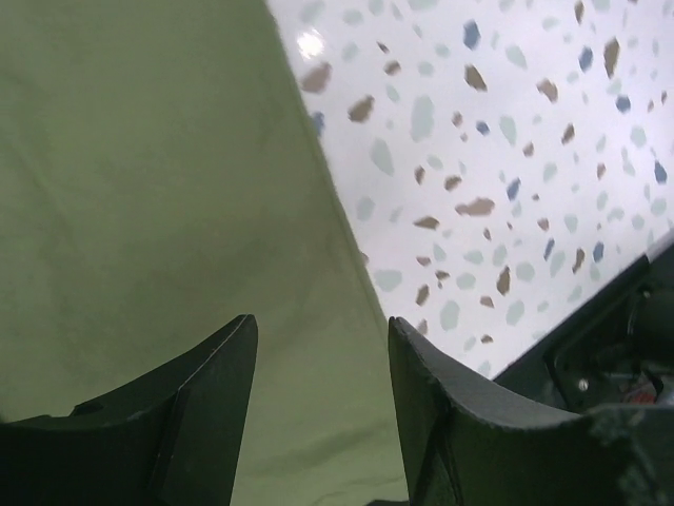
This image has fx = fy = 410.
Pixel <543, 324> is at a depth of 316 mm.
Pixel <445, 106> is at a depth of 256 mm.
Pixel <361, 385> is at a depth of 266 mm.
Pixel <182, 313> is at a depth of 218 mm.
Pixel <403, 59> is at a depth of 241 mm.
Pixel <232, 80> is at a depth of 209 mm.
